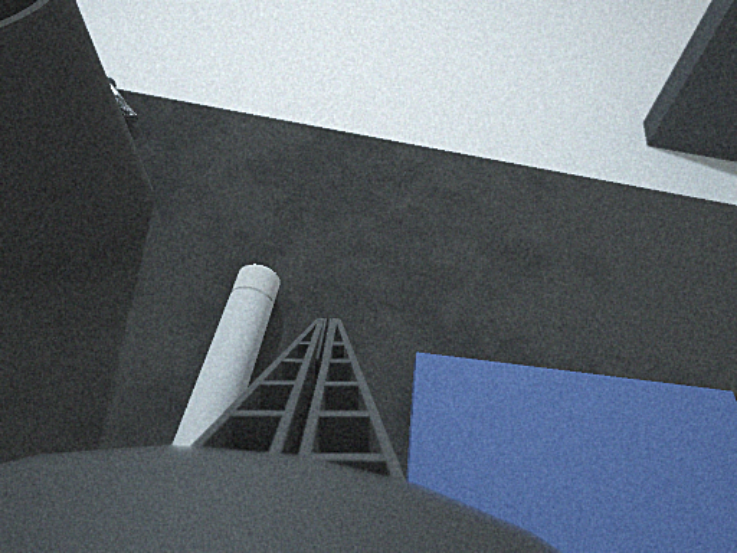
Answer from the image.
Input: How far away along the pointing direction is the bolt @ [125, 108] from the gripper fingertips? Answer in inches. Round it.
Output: 4 inches
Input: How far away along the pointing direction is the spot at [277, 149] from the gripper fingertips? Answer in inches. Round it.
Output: 3 inches
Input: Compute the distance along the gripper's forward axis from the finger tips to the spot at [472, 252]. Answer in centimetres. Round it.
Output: 4 centimetres
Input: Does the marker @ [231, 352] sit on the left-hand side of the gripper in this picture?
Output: yes
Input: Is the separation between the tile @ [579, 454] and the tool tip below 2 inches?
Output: no
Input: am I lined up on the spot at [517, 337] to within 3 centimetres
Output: no
